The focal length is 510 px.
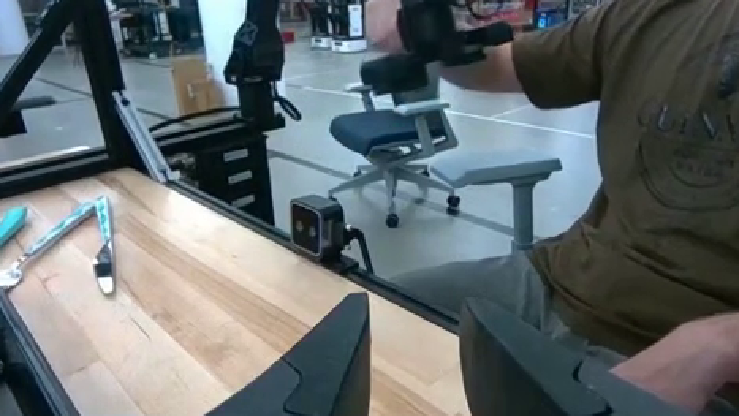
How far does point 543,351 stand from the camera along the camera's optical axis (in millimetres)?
77

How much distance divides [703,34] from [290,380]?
20.47 inches

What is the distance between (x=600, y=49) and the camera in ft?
1.698

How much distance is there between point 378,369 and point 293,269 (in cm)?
14.5

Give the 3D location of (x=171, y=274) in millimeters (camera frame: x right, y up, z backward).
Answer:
(-171, -58, -440)

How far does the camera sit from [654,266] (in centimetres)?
47.9

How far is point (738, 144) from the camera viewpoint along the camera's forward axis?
1.391ft

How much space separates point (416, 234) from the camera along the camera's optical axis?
1.982 meters

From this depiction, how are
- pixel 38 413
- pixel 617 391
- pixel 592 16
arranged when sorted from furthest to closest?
pixel 592 16 > pixel 38 413 > pixel 617 391

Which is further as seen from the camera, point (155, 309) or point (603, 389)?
point (155, 309)

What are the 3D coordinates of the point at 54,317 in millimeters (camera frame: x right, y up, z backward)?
(-243, -84, -389)

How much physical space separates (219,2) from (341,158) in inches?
59.50

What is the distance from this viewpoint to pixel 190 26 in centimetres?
410.0

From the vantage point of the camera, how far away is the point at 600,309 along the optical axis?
510mm

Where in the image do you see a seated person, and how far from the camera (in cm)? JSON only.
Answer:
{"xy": [712, 125], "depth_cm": 43.9}

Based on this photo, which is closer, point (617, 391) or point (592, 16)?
point (617, 391)

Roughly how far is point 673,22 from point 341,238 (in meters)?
0.363

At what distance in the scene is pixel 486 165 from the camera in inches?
26.85
